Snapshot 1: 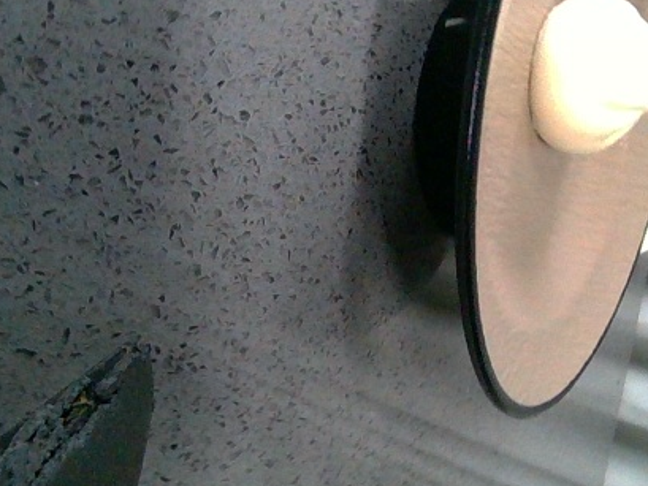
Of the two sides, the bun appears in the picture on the right.
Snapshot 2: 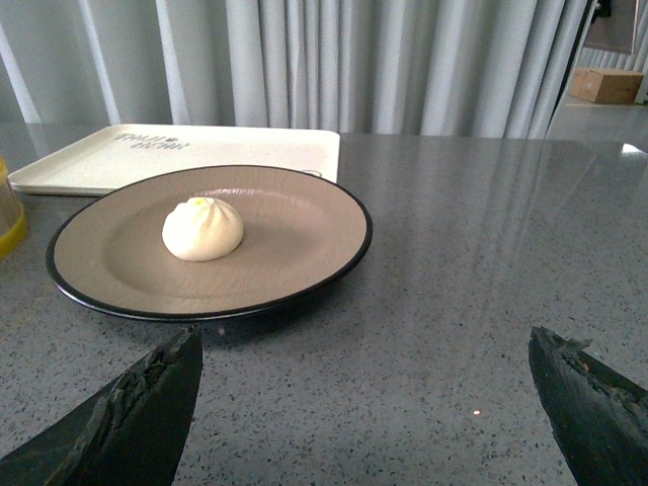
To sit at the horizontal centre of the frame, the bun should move right.
